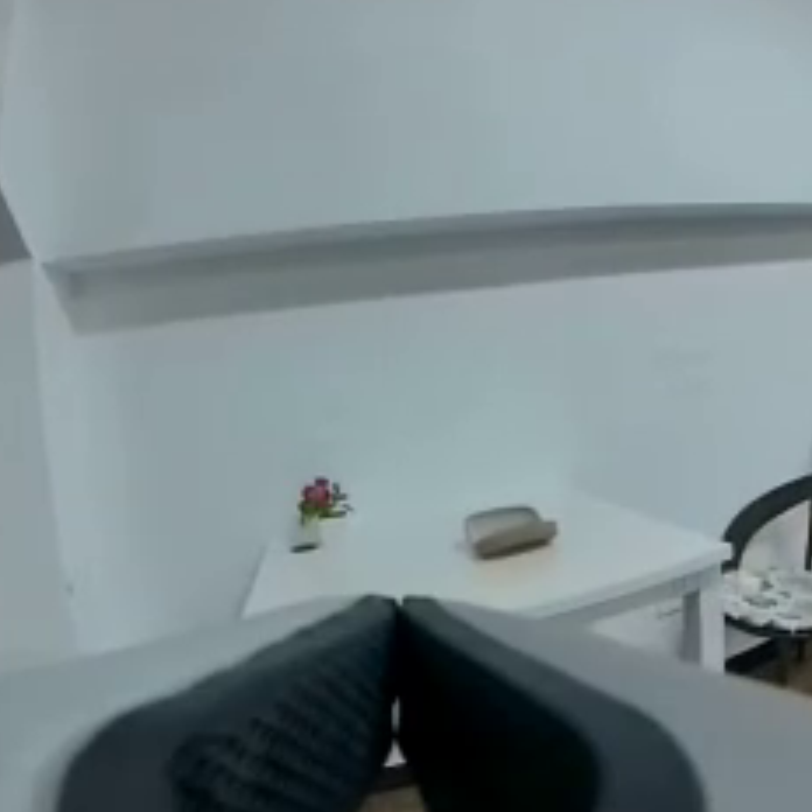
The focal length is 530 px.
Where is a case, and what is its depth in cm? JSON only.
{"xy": [502, 537], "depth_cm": 93.5}
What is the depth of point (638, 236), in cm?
147.9
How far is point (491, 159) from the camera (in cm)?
126.0
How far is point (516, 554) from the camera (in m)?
0.933
